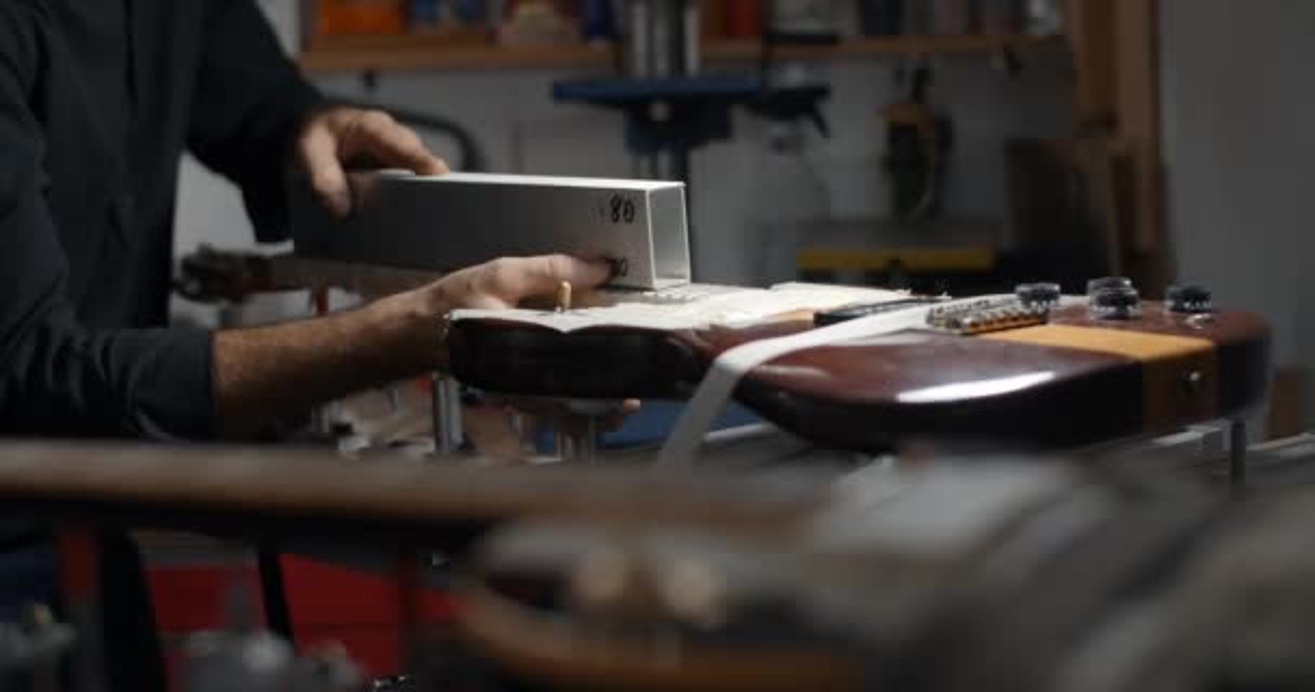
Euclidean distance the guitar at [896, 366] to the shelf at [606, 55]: 7.5 feet
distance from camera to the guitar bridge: 5.3 feet
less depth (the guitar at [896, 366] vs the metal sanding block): The guitar
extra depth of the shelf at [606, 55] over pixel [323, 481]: 8.6 feet
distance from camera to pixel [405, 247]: 6.4 feet
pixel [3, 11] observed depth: 6.4 feet
